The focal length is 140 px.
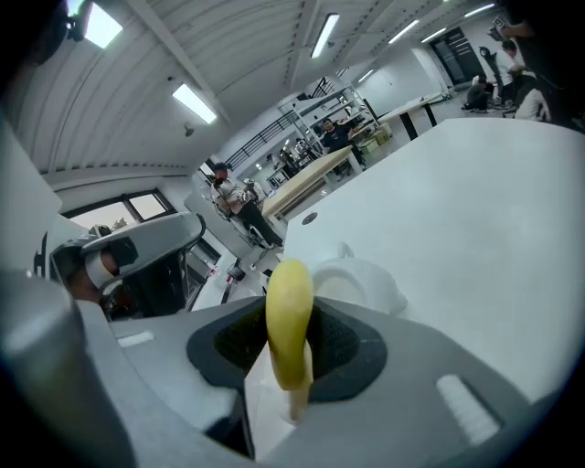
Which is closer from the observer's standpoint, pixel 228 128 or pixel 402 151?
pixel 402 151

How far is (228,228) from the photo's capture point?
2.667 metres

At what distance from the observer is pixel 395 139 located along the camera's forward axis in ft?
7.402

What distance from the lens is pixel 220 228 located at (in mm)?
2629

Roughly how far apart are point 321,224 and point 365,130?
3956 millimetres

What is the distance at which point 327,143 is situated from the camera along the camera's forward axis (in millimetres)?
2501

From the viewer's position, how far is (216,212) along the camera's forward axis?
8.139 feet

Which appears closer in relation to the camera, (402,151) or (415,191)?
(415,191)

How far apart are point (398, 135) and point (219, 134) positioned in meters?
4.292

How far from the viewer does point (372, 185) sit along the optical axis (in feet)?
1.106

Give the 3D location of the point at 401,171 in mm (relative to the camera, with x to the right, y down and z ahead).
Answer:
(285, -155, 285)

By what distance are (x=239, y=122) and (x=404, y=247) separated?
161.72 inches

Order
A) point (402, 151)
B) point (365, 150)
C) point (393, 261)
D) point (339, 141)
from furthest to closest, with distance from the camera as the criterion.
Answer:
point (365, 150)
point (339, 141)
point (402, 151)
point (393, 261)

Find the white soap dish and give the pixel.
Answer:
[361,281]

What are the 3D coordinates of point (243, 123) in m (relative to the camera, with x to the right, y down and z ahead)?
(-1.248, -2.803, 2.960)

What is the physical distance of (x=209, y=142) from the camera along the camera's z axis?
2.822 metres

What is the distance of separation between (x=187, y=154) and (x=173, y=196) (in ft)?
3.712

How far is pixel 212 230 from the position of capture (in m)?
2.611
